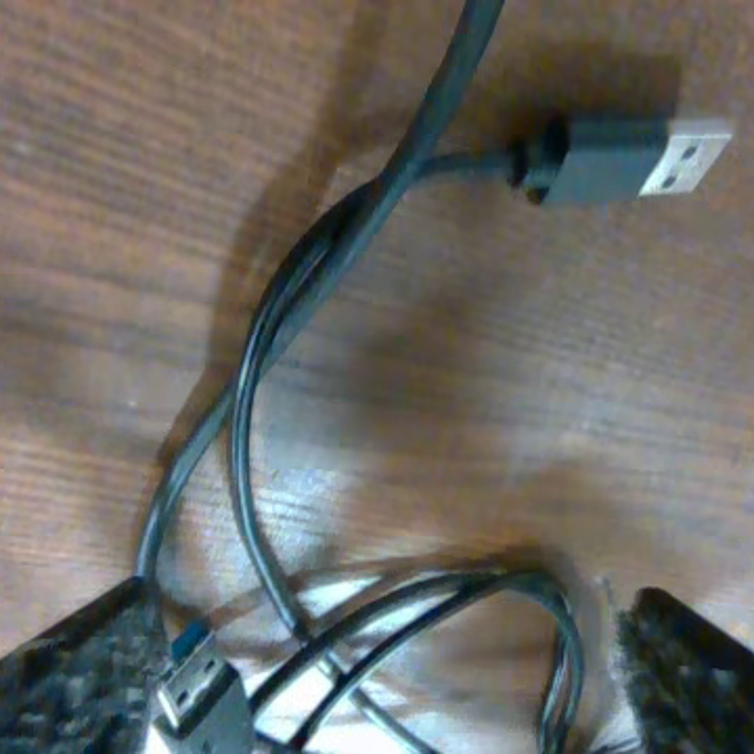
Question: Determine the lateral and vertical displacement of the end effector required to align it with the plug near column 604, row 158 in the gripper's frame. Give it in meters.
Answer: 0.030 right / 0.057 up

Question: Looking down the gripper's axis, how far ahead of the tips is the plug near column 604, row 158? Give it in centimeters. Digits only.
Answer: 3.5

